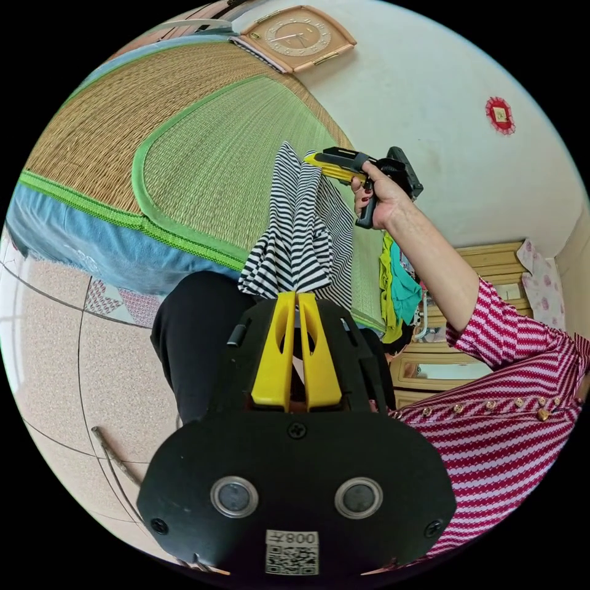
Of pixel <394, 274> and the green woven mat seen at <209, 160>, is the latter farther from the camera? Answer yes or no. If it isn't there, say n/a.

No.

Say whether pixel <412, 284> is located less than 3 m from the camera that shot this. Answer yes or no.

Yes.

